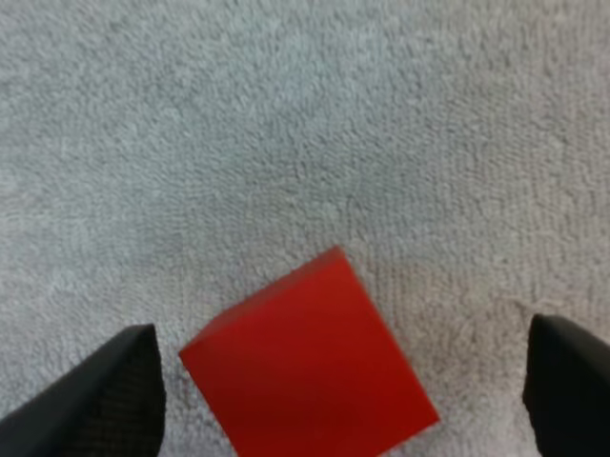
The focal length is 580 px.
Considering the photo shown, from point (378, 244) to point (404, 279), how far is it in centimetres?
1.1

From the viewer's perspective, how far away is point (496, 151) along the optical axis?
149 millimetres

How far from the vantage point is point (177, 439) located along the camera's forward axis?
0.151 metres

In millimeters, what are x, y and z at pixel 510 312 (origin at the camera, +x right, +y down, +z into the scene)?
(51, 19, 150)

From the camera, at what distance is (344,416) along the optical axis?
112mm

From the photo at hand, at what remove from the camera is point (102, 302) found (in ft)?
0.490

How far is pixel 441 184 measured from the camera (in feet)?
0.489

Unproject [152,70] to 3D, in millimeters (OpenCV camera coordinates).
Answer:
(-40, -42, 147)

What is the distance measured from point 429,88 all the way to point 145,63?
7.2 cm

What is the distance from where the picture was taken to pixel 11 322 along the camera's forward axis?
149 mm

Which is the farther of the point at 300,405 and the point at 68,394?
the point at 300,405

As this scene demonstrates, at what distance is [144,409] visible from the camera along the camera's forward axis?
0.094 meters

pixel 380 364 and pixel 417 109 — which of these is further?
pixel 417 109

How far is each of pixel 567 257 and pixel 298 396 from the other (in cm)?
8.2

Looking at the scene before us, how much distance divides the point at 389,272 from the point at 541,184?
0.045 metres

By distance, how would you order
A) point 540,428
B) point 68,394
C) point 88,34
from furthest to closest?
point 88,34, point 540,428, point 68,394

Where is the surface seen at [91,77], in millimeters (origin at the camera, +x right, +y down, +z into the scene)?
(-55, -40, 147)

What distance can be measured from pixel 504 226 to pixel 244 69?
7.8 centimetres

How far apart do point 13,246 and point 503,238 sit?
12.5 cm

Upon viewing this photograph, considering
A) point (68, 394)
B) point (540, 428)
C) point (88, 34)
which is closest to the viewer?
point (68, 394)

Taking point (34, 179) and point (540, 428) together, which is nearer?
point (540, 428)

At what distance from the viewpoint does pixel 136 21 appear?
0.482 feet

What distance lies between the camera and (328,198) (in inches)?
5.86
